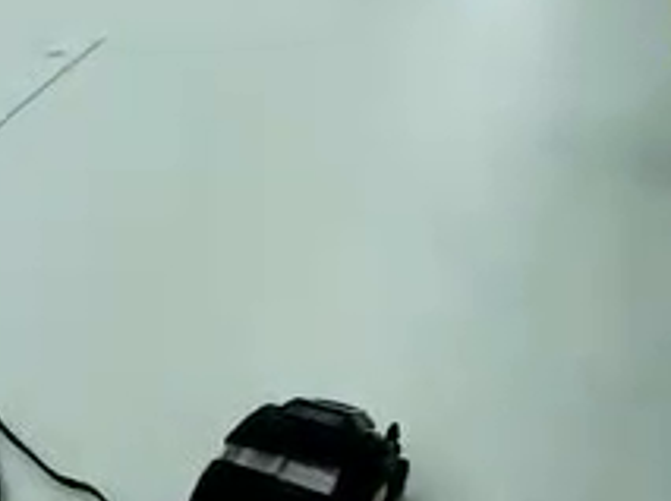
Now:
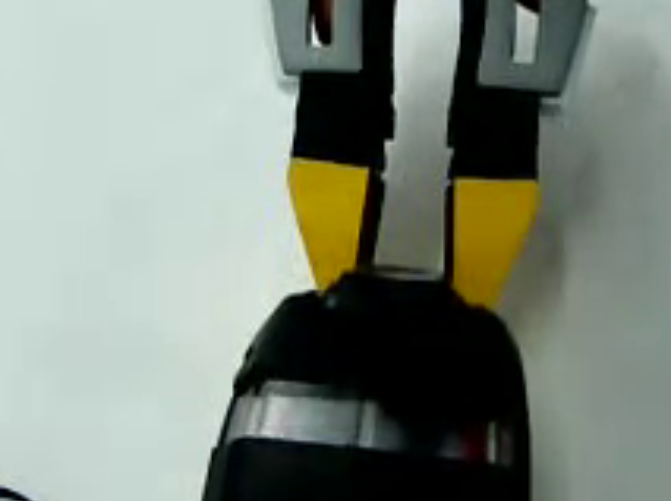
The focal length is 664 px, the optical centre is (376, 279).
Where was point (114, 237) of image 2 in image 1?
[193, 320]
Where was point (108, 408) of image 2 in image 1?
[168, 442]
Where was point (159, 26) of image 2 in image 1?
[252, 143]
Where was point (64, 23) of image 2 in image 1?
[177, 128]
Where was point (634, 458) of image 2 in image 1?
out of view
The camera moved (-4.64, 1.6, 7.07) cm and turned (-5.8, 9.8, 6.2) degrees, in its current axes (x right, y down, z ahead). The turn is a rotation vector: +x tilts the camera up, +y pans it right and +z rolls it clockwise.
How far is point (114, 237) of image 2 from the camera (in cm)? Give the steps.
Match in image 1: (193, 320)
Lens distortion: too large to triangulate
Estimated depth ≈ 22.3 cm
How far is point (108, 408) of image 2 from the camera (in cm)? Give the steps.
Match in image 1: (168, 442)
Lens distortion: too large to triangulate
Estimated depth ≈ 18.1 cm
